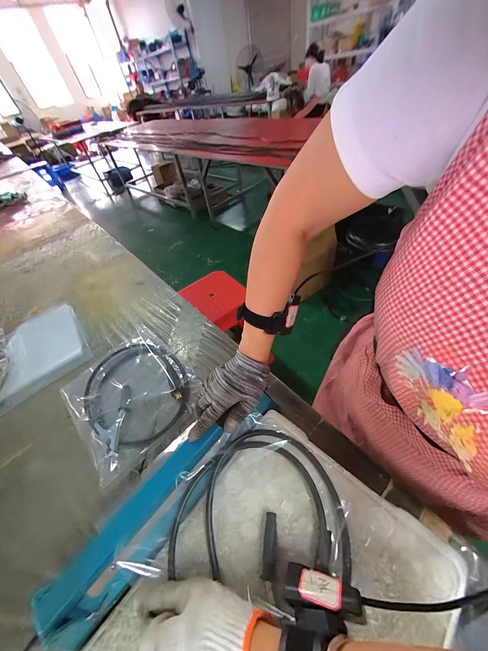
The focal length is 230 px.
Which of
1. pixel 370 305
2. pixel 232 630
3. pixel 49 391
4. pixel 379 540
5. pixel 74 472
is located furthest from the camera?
pixel 370 305

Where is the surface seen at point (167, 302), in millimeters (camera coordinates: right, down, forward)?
(-238, -72, 706)

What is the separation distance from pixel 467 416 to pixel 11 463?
28.56 inches

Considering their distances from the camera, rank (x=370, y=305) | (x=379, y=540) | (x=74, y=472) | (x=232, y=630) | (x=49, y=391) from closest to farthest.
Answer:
(x=232, y=630) < (x=379, y=540) < (x=74, y=472) < (x=49, y=391) < (x=370, y=305)

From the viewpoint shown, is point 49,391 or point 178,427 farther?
point 49,391

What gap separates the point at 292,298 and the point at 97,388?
1.623 feet

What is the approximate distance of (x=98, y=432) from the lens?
1.489 feet

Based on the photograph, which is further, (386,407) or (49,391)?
(49,391)

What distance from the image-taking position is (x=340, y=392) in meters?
0.496

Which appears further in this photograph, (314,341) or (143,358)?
(314,341)

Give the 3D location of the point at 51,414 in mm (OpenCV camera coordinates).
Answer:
(-439, 204, 516)

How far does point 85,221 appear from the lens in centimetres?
121.2

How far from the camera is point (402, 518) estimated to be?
290mm

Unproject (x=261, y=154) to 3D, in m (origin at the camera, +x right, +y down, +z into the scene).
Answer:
(0.126, -1.223, 1.618)

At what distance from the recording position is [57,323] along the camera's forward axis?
2.259ft

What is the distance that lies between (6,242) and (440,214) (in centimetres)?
182.5

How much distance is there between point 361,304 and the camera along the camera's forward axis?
56.00 inches

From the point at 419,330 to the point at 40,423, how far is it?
0.714m

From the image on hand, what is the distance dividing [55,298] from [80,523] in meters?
0.723

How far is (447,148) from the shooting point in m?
0.155

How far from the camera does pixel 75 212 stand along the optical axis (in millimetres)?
1321

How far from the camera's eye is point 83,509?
0.386 meters

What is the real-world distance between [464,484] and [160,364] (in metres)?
0.553
